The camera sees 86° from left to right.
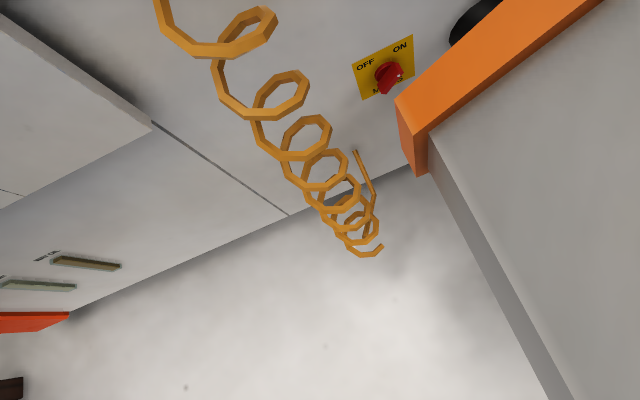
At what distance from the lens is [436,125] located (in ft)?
0.699

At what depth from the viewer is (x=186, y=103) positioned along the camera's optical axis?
0.493 metres

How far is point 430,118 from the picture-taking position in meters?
0.207

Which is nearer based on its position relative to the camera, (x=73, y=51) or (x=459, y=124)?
(x=459, y=124)

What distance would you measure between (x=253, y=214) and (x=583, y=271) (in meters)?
0.811

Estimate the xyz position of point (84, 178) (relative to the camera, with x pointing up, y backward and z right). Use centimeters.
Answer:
(3.5, -56.5, -38.8)

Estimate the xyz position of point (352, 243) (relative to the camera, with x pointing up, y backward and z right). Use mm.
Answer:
(-75, -593, 56)

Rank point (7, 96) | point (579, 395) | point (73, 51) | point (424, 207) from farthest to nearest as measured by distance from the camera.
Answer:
point (424, 207)
point (73, 51)
point (7, 96)
point (579, 395)

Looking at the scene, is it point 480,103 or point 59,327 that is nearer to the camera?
point 480,103

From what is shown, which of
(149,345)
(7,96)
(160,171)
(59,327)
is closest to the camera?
(7,96)

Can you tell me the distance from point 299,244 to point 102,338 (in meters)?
0.757

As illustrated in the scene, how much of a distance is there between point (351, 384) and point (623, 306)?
0.871m

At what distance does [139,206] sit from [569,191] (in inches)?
28.35

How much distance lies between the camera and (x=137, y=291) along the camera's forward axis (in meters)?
1.175

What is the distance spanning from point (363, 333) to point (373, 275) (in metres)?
0.157

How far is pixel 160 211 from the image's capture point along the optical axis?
0.740 meters

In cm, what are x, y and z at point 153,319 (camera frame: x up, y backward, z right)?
(-39.2, -112.5, -54.7)

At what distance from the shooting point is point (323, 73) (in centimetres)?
52.8

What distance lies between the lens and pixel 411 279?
36.74 inches

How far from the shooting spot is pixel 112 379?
3.619 ft

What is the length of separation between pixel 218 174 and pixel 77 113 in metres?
0.306

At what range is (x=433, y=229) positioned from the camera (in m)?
0.955

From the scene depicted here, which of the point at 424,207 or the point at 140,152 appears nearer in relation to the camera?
the point at 140,152
